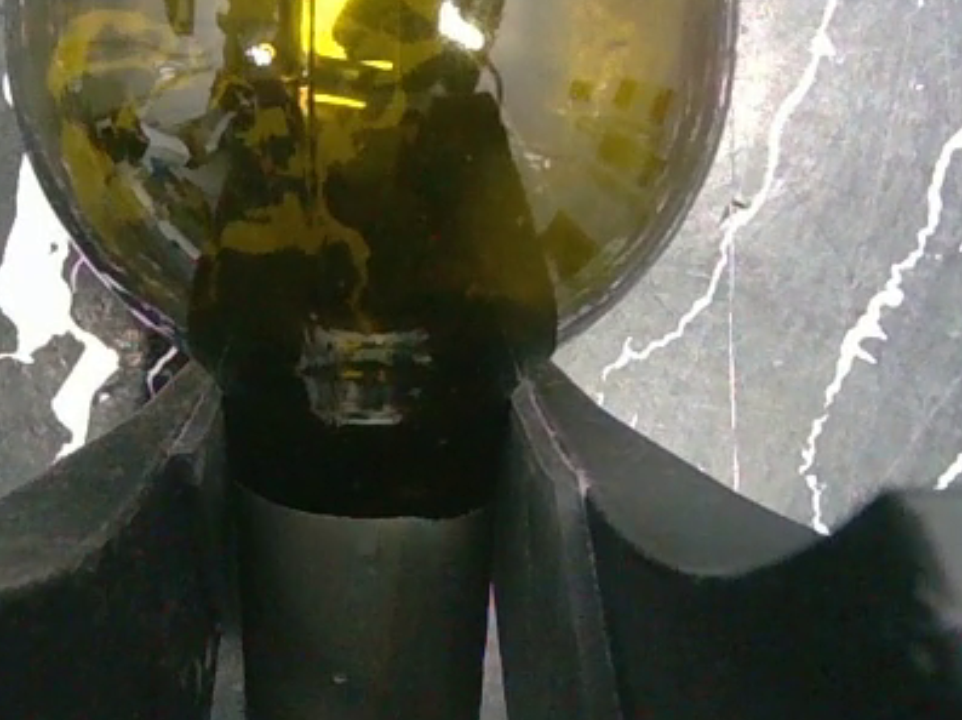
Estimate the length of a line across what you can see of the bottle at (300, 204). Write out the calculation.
Real span ≈ 6.7 cm
Edges: (54, 204), (686, 204)
Span in the image = 686 - 54 = 632 px
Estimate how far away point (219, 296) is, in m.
0.11
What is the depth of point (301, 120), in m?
0.10
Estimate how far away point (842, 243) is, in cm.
15.9
